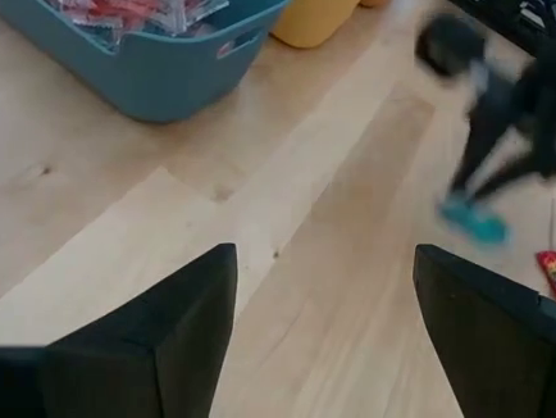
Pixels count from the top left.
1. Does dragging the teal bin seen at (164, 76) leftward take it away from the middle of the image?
yes
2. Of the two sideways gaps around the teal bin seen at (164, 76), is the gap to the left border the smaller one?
yes
